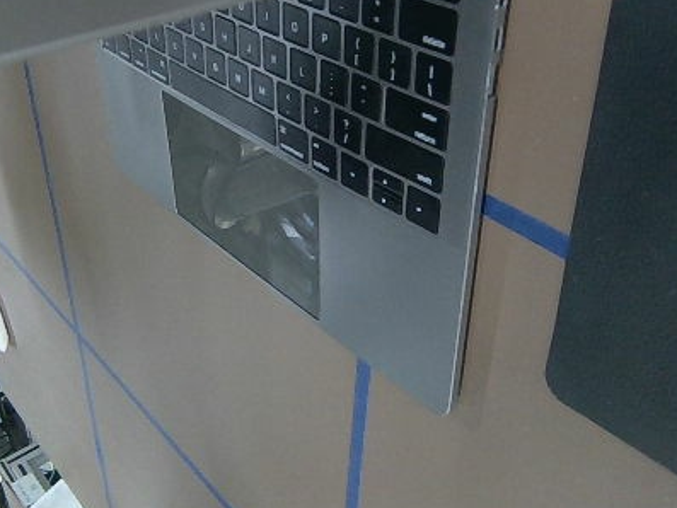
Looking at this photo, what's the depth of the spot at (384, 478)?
17.3 inches
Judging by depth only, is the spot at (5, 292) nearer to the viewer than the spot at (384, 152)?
No
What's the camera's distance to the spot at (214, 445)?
24.5 inches
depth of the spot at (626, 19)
9.0 inches
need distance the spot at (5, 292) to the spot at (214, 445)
19.4 inches
